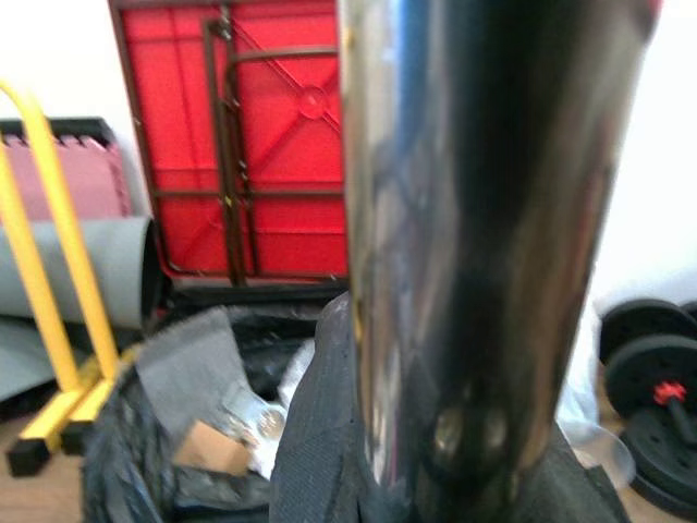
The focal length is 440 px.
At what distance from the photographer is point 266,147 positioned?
3.342 ft

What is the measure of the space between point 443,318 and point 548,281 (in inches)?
0.65

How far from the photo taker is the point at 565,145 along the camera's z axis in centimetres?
6.0

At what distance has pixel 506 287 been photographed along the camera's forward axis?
6.6 cm

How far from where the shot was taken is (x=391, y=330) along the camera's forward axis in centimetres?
7.4

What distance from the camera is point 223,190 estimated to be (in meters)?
0.997

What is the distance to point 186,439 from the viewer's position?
2.197 feet

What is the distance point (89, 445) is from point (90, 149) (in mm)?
754

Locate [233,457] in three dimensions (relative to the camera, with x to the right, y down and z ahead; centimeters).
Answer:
(-17.4, 30.8, 67.1)

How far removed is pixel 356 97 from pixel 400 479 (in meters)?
0.067

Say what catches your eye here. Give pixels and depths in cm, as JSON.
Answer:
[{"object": "handle", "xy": [468, 217], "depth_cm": 6.4}]

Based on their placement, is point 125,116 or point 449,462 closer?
point 449,462

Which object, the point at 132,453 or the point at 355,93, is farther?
the point at 132,453

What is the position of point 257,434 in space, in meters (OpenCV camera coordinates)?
(-0.145, 0.290, 0.712)

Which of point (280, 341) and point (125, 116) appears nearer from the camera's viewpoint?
point (280, 341)

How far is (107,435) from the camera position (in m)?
0.580

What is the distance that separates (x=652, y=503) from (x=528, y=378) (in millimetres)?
904

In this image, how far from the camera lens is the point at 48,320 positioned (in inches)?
35.65
